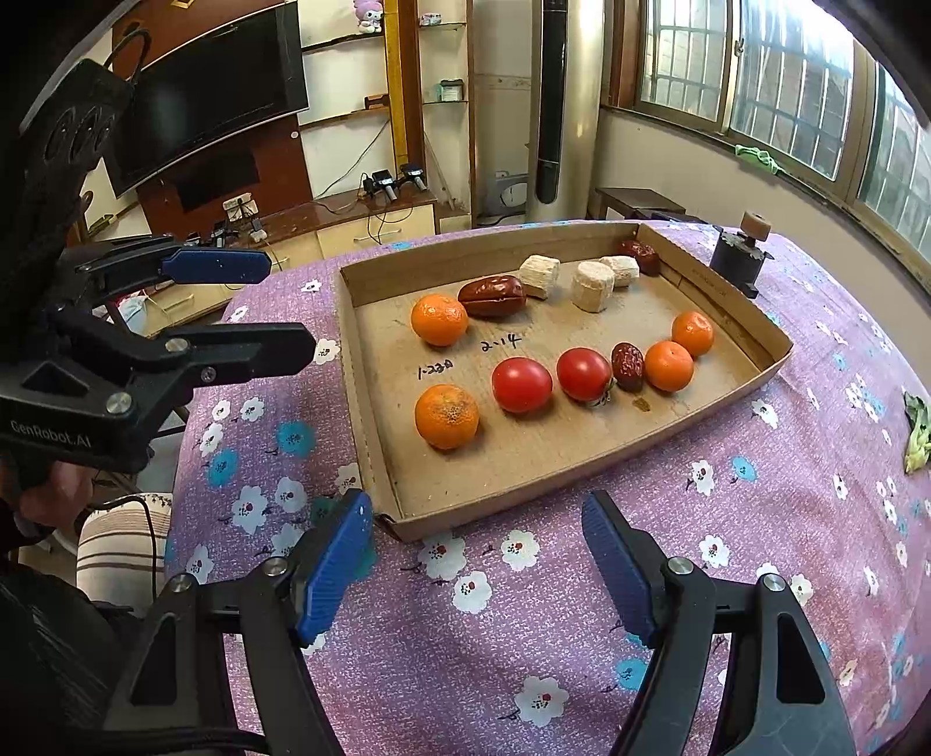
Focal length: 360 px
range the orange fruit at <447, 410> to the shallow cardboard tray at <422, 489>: 4 centimeters
